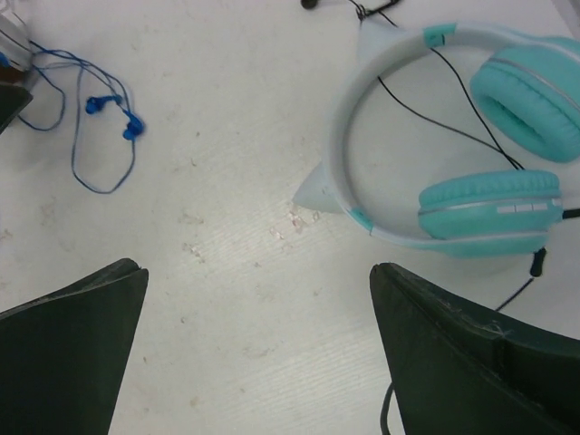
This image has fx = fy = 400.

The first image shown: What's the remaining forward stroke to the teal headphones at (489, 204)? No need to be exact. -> About 81 millimetres.
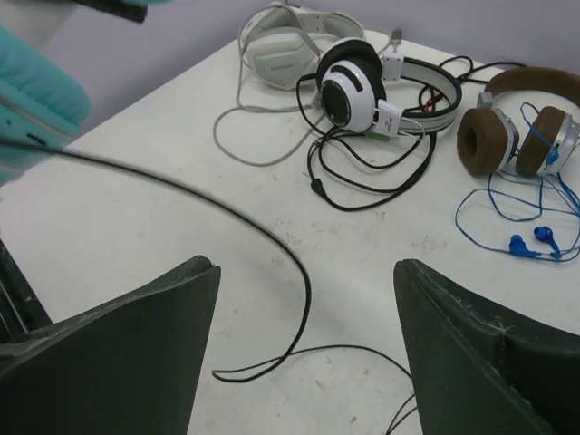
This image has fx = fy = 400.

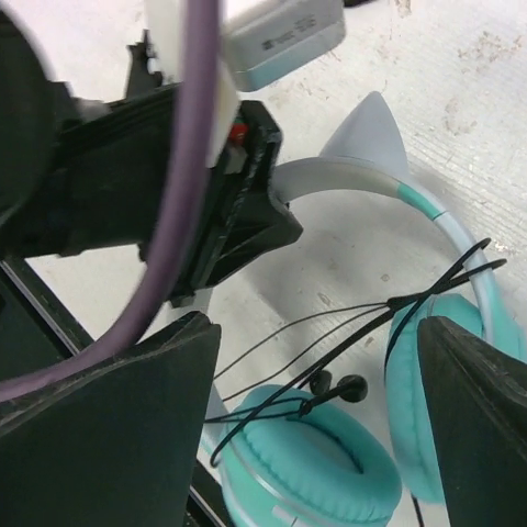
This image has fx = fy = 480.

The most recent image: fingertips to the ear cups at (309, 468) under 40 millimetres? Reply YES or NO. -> NO.
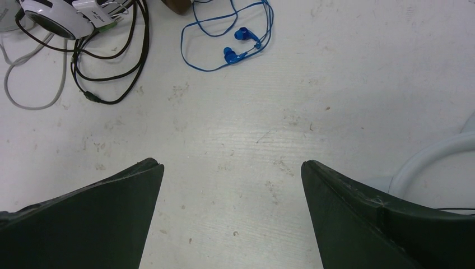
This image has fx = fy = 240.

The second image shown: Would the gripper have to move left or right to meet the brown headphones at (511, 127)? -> My answer: right.
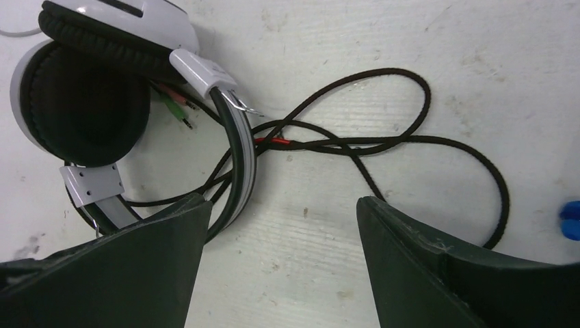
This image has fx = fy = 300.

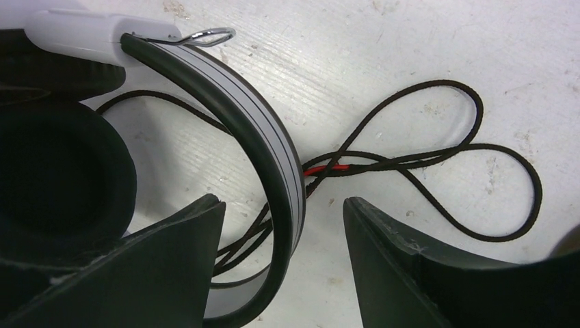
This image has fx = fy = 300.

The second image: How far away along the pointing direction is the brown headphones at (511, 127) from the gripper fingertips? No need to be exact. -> 286 millimetres in the pointing direction.
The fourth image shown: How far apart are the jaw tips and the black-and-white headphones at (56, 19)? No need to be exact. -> approx 371 millimetres
